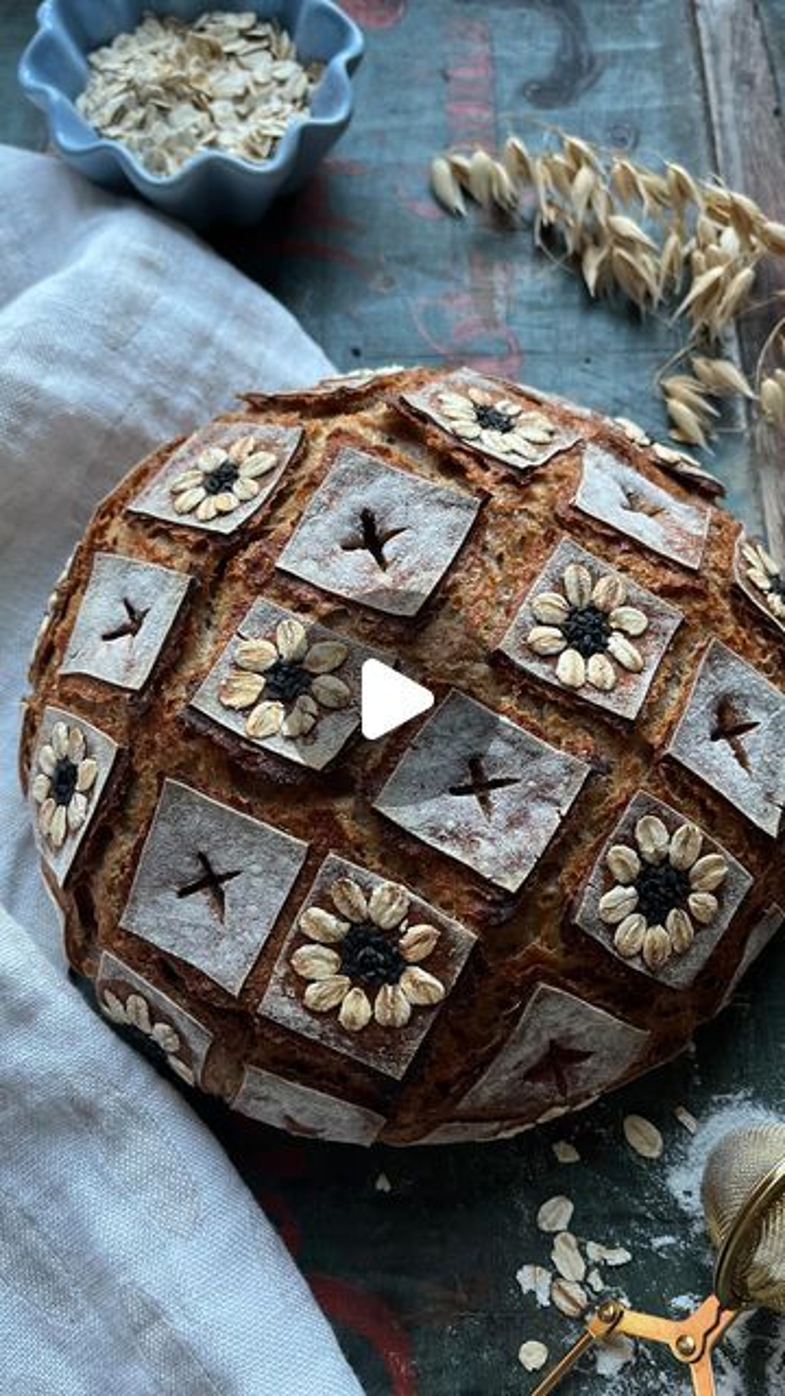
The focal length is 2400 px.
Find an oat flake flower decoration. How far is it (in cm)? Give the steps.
Pixel: (367, 958)
Edges: (330, 888), (404, 1026)
Size in the image = sqrt((404 - 330)**2 + (1026 - 888)**2) = 157 px
Real size ~ 4.1 cm
Distance from the camera = focal length * real size / size in the image = 2400 * 4.1 / 157 = 62.7 cm
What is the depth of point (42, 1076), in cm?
67.4
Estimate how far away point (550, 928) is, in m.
0.64
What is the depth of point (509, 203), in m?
0.87
